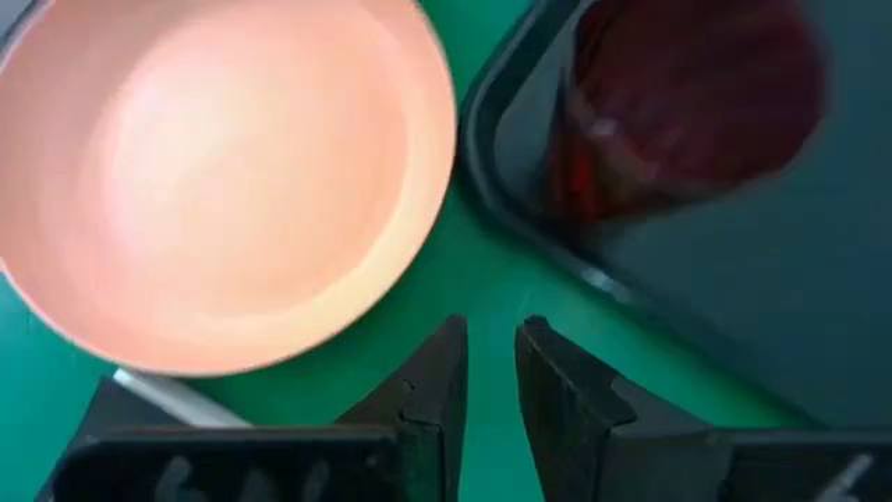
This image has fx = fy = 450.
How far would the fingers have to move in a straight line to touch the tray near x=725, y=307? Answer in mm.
220mm.
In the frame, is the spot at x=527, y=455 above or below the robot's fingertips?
Below.
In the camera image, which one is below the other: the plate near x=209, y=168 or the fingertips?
The fingertips.
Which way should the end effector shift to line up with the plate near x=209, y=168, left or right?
Left.
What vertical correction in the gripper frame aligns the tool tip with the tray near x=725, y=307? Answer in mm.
64mm down.
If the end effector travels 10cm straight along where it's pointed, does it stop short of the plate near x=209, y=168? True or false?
True.
